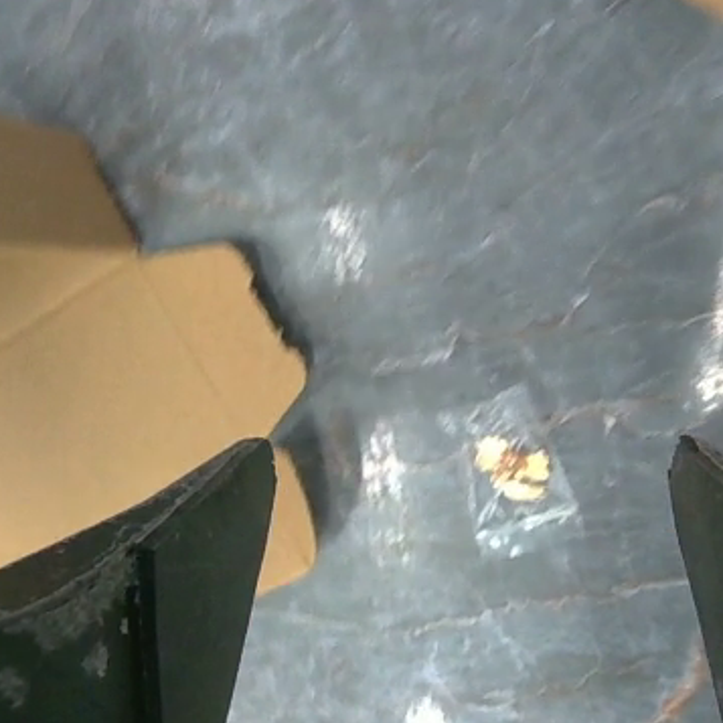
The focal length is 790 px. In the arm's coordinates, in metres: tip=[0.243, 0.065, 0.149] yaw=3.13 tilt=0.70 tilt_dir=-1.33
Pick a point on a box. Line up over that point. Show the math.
Box: at (1, 381)
Spot straight below the gripper: (549, 331)
Error right in the image ≈ -0.231 m
Error up in the image ≈ -0.028 m
Image right, in the arm's axes = (cos(yaw), sin(yaw)) = (cos(3.13), sin(3.13)) = (-1.000, 0.012)
Image up, in the arm's axes = (-sin(yaw), cos(yaw)) = (-0.012, -1.000)
Move = error right · image right + error up · image up = -0.231 · (-1.000, 0.012) + (-0.028) · (-0.012, -1.000) = (0.231, 0.025) m
Goal = tip + move = (0.243, 0.065) + (0.231, 0.025) = (0.474, 0.090) m
Length of the move = √(0.231² + 0.025²) = 0.232 m
Lined up to begin with (within 0.02 m)? 0.232 ≥ 0.02, so no
